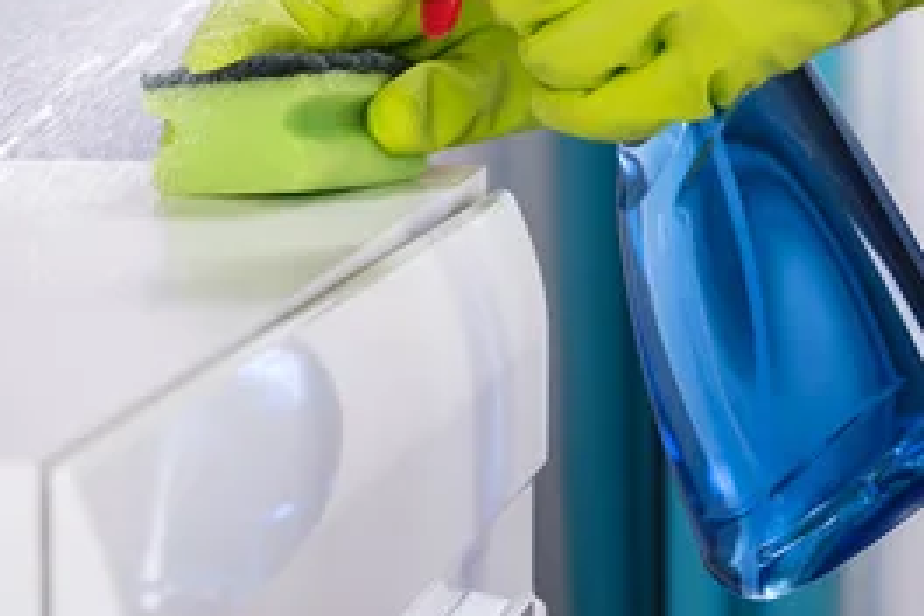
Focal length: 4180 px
[request] What's the distance to the green sponge @ <274, 127> from the camera position? Answer in feet. A rough figure will do. Tell me briefly.
[reply] About 4 ft from the camera.
[request] Give the depth of the spray bottle @ <747, 264> relative to the camera. Answer in feet. A rough figure will do. Tell me briefly.
[reply] I'd estimate 5 ft.
[request] Please report the distance between the lens and the surface at <218, 428>. Answer in feet. A rough figure will do. Tell me briefly.
[reply] About 4 ft from the camera.
